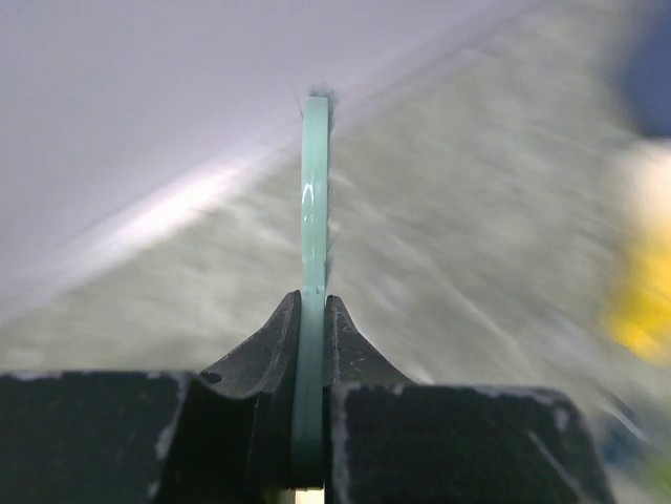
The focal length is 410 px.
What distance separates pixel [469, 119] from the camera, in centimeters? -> 49.0 centimeters
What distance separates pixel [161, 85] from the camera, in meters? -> 0.364 meters
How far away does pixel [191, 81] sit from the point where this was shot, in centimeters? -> 37.7 centimeters
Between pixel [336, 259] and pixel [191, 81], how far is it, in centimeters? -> 22.9 centimeters
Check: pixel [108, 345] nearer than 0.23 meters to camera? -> No
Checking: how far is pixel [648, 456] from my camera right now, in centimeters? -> 39.7 centimeters
